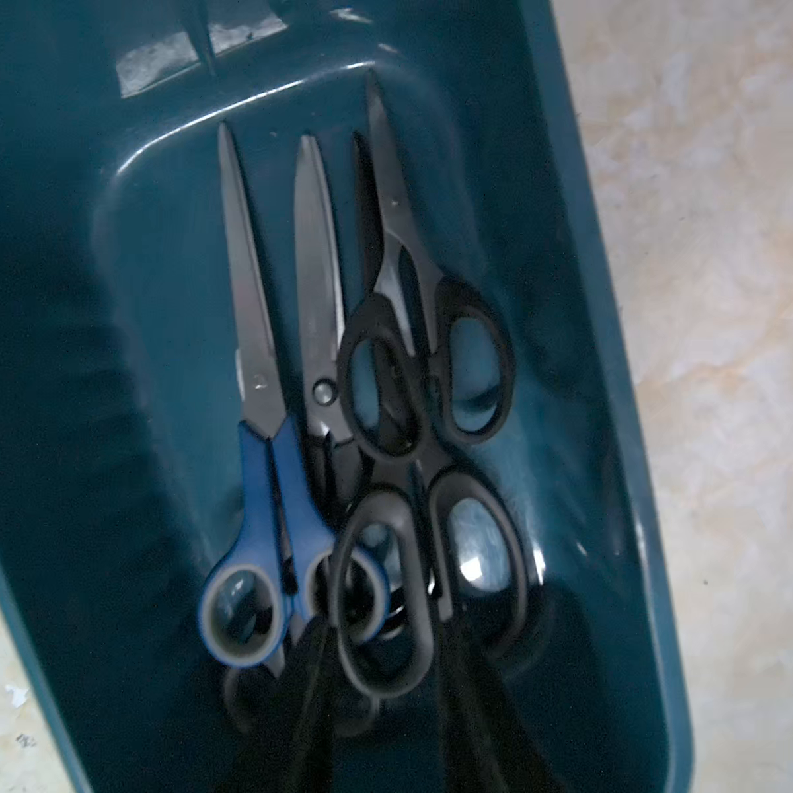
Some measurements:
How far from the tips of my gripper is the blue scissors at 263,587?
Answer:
76 mm.
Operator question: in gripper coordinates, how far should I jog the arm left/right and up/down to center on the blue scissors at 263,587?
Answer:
35 mm to the left and 43 mm down.
